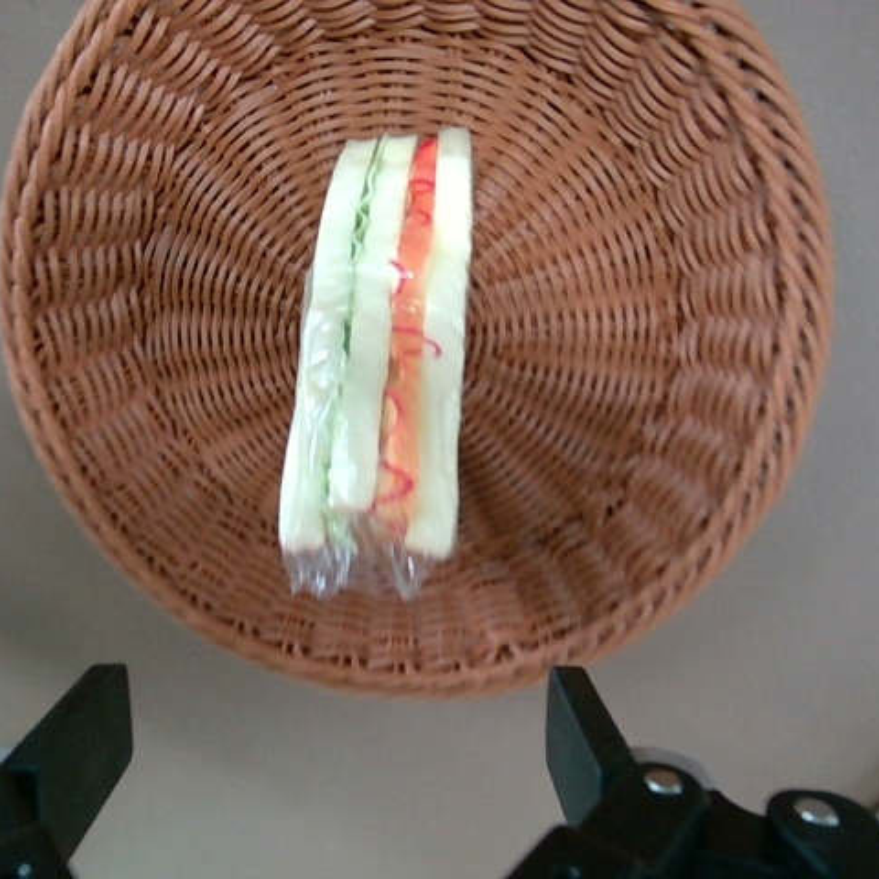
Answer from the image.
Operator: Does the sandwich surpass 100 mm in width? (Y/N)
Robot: N
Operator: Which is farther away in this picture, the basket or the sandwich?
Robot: basket
